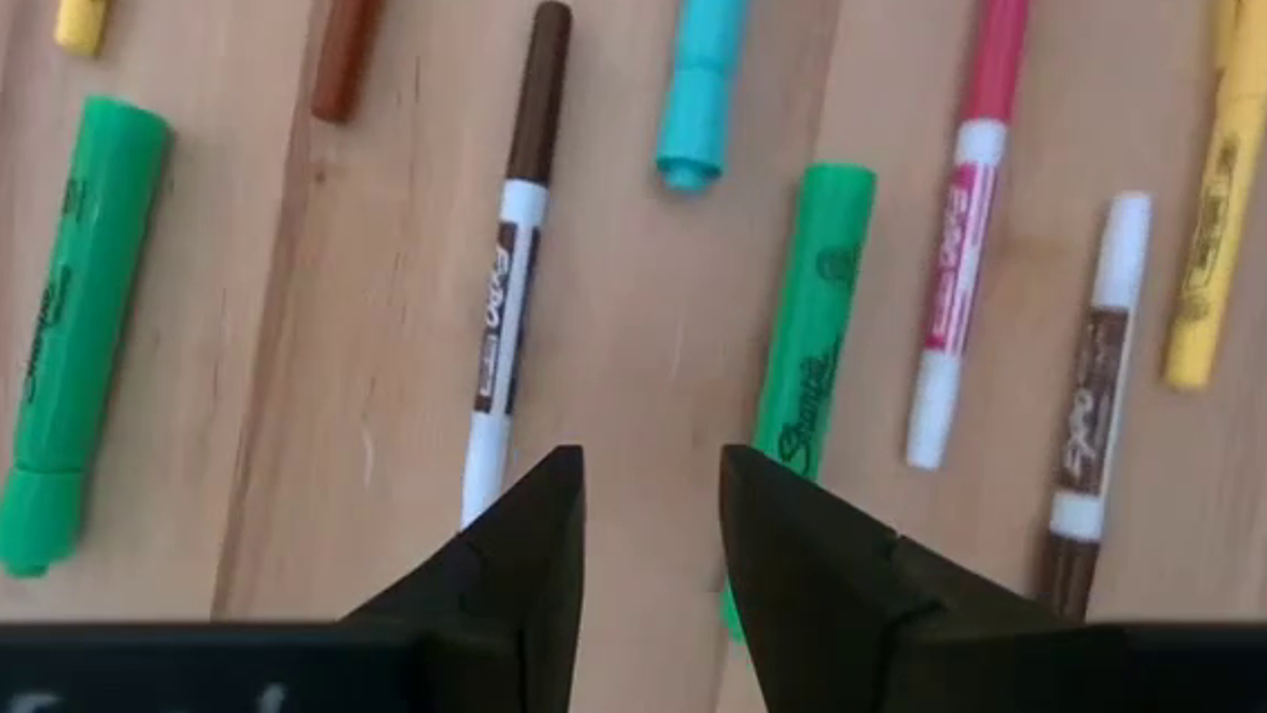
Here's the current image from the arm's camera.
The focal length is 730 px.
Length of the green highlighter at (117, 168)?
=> 11.9 cm.
